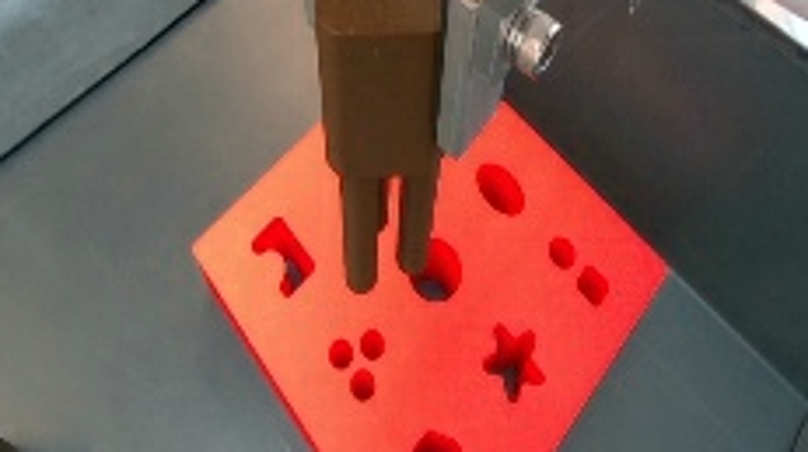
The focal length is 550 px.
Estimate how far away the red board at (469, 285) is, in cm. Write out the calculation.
Actual size ≈ 23.0 cm
Opposite edges: (308, 440), (581, 179)
Size in pixels = sqrt((581 - 308)^2 + (440 - 179)^2) = 378 px
Depth = focal length * actual size / size in pixels = 550 * 23.0 / 378 = 33.5 cm
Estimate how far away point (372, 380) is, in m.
0.34
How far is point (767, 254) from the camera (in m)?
0.36
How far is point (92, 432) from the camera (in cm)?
36.5
